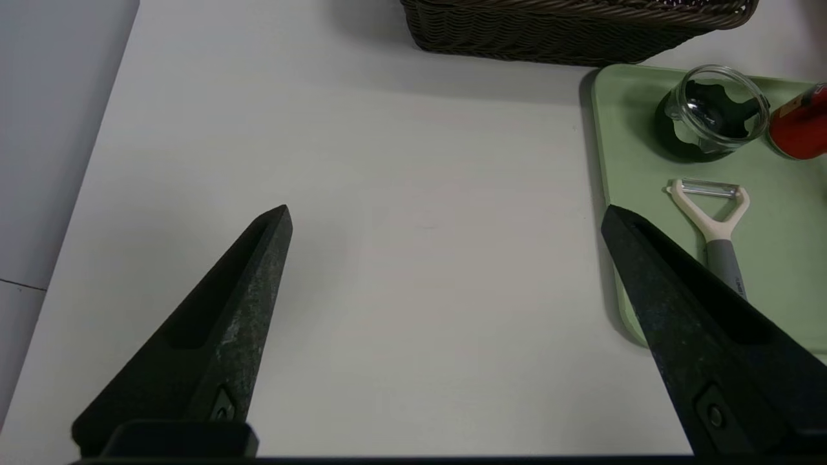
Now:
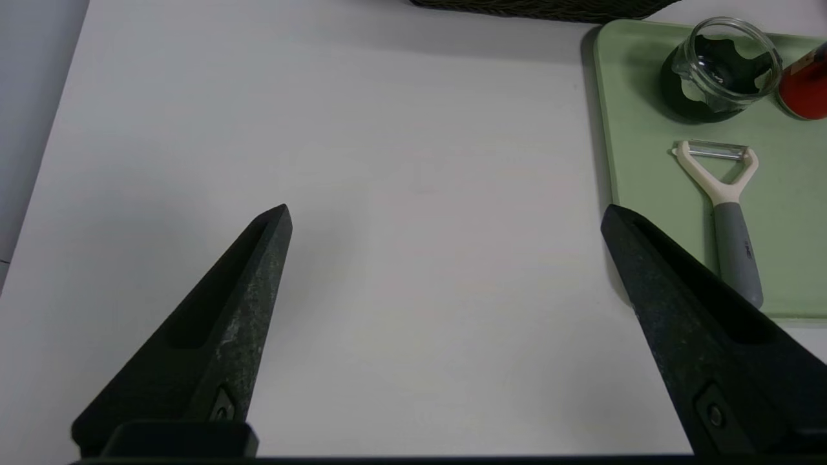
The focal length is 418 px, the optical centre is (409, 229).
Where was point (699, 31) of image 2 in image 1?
[690, 77]
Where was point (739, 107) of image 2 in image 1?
[729, 149]
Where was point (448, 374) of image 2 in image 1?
[448, 400]
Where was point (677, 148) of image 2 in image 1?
[671, 186]
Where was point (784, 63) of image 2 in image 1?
[772, 107]
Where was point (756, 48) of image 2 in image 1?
[745, 93]
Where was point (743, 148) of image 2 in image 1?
[735, 187]
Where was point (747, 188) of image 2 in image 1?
[739, 226]
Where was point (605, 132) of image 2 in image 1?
[602, 170]
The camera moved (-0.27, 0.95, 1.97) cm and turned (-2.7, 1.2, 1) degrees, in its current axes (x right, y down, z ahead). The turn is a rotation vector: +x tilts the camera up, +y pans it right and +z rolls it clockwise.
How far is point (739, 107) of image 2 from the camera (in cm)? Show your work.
Match in image 1: (729, 149)
Lens distortion: small
With the camera's turn undone = (729, 149) rotated by (2.7, -1.2, -1) degrees = (717, 124)
Disparity in x = 717 - 739 = -22 px
Pixels from centre = 717 - 409 = 308 px
Depth = (focal length * move right - pixels from centre * move ahead) / disparity = (418 * (-0.27) - 308 * 1.97) / (-22) = (-112.86 - 606.76) / (-22) = -719.62 / (-22) = 32.7 cm
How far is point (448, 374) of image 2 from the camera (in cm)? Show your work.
Match in image 1: (448, 400)
Lens distortion: small
With the camera's turn undone = (448, 400) rotated by (2.7, -1.2, -1) degrees = (441, 377)
Disparity in x = 441 - 448 = -7 px, too small to triangulate
Depth: about 28.3 cm
